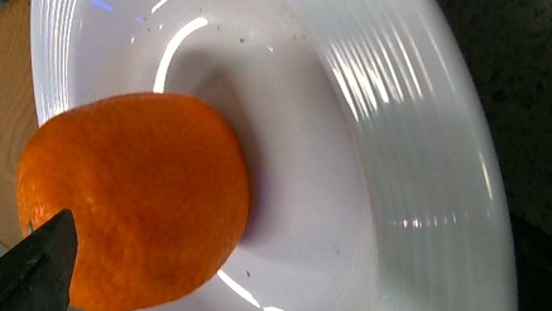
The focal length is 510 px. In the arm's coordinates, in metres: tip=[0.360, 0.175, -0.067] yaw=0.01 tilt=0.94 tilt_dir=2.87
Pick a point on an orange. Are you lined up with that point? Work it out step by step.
Orange: pixel (145, 167)
Spot straight below the gripper: (393, 174)
Gap right in the picture ≈ -0.049 m
Gap up in the picture ≈ -0.006 m
Picture right, in the arm's axes = (cos(yaw), sin(yaw)) = (cos(0.01), sin(0.01)) = (1.000, 0.010)
Picture up, in the arm's axes = (-sin(yaw), cos(yaw)) = (-0.010, 1.000)
Move = gap right * picture right + gap up * picture up = -0.049 * (1.000, 0.010) + (-0.006) * (-0.010, 1.000) = (-0.049, -0.006) m
New position = tip + move = (0.360, 0.175) + (-0.049, -0.006) = (0.311, 0.169) m
Length of the move = sqrt((-0.049)^2 + (-0.006)^2) = 0.049 m
Lined up (within 0.02 m)? 0.049 >= 0.02, so no
